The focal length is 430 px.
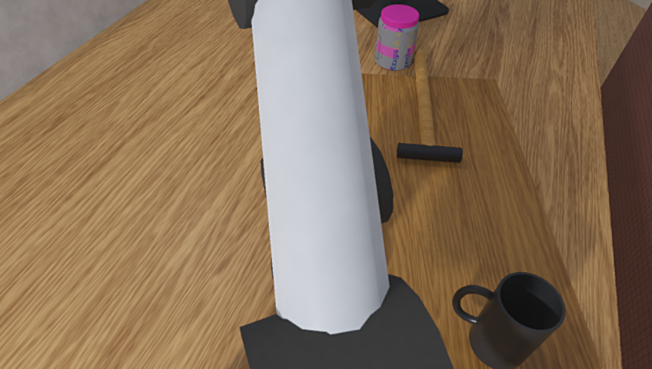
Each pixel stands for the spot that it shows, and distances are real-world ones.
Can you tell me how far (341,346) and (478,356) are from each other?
1.123 ft

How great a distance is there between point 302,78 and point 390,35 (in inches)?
25.61

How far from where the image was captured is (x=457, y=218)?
2.221 ft

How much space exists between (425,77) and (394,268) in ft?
1.483

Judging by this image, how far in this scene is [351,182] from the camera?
289 mm

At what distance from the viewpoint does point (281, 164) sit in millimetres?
295

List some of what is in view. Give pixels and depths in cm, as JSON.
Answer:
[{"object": "mug", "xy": [500, 330], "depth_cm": 46.9}, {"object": "hammer", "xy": [426, 123], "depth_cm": 79.0}, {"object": "jar", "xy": [397, 37], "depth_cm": 88.2}]

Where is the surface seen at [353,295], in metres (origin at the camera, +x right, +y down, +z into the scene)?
(0.017, 0.070, 0.272)

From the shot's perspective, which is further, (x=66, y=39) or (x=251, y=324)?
(x=66, y=39)

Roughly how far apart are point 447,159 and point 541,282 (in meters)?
0.308

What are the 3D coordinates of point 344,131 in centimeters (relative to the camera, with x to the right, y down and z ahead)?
(1.3, -3.7, 29.5)

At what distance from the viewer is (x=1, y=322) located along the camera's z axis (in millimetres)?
551

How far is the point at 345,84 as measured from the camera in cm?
30.4

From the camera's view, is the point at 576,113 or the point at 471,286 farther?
the point at 576,113

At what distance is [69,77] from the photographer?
2.974 feet

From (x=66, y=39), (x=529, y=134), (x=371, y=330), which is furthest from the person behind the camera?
(x=66, y=39)

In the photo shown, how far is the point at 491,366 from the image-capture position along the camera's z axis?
522 millimetres

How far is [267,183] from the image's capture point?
0.315m
